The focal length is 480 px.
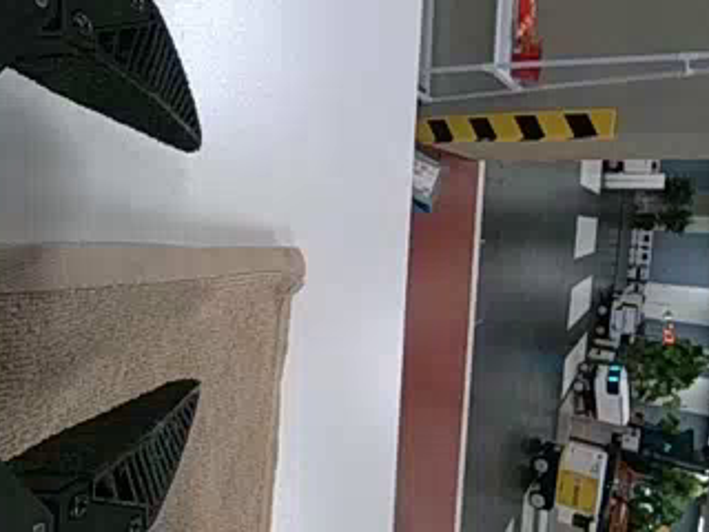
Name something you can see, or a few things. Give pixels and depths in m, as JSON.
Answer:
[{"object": "towel", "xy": [140, 333], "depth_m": 0.201}]

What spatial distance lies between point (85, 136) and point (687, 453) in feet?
22.496

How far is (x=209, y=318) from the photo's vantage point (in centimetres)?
23.2

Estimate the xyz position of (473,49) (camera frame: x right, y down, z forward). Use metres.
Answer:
(0.479, -0.872, 1.896)

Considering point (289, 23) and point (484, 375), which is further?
point (484, 375)

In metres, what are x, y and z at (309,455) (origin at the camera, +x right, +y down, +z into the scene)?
(-0.029, 0.124, 0.316)

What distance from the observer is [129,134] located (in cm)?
19.7

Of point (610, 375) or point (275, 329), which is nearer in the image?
point (275, 329)

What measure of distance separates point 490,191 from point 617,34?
4.995 feet

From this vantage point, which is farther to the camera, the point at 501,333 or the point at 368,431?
the point at 501,333

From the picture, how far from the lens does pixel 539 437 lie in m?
5.112

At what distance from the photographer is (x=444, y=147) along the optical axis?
2.266 metres

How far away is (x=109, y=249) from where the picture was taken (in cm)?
17.8

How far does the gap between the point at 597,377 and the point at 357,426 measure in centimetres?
724.5

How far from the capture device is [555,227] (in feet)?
15.829

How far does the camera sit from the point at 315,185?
29.4 centimetres

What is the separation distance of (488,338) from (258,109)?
3.307 m

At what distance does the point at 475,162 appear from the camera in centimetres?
281.0
